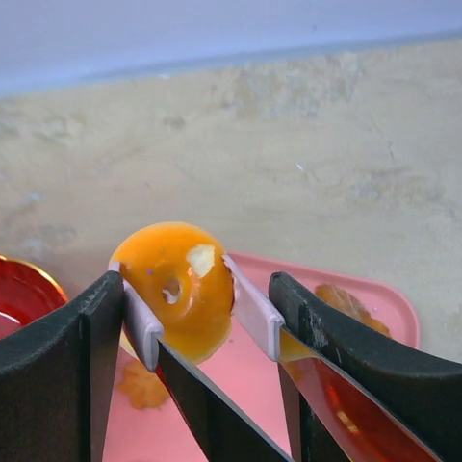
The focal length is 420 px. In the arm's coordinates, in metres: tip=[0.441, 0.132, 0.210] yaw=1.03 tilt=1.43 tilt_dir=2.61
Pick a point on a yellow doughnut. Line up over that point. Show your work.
Yellow doughnut: pixel (174, 269)
Where the gripper would land: (196, 280)
Offset right in the picture: about -0.007 m
Offset up in the picture: about 0.003 m
Picture right, in the arm's axes = (cos(yaw), sin(yaw)) = (cos(1.03), sin(1.03)) = (0.515, 0.857)
Picture up, in the arm's axes = (-sin(yaw), cos(yaw)) = (-0.857, 0.515)
Move = offset right * picture right + offset up * picture up = -0.007 * (0.515, 0.857) + 0.003 * (-0.857, 0.515) = (-0.006, -0.004) m
Target = tip + move = (0.441, 0.132) + (-0.006, -0.004) = (0.435, 0.128) m
Distance to move = sqrt((-0.006)^2 + (-0.004)^2) = 0.007 m
Lined up to begin with (within 0.02 m)? 0.007 < 0.02, so yes
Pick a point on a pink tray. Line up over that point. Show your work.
Pink tray: pixel (149, 437)
Where the gripper would land: (196, 280)
Offset right in the picture: about -0.056 m
Offset up in the picture: about -0.035 m
Picture right, in the arm's axes = (cos(yaw), sin(yaw)) = (cos(1.03), sin(1.03)) = (0.515, 0.857)
Picture up, in the arm's axes = (-sin(yaw), cos(yaw)) = (-0.857, 0.515)
Move = offset right * picture right + offset up * picture up = -0.056 * (0.515, 0.857) + (-0.035) * (-0.857, 0.515) = (0.001, -0.066) m
Target = tip + move = (0.441, 0.132) + (0.001, -0.066) = (0.442, 0.066) m
Distance to move = sqrt(0.001^2 + (-0.066)^2) = 0.066 m
Lined up to begin with (within 0.02 m)? 0.066 >= 0.02, so no
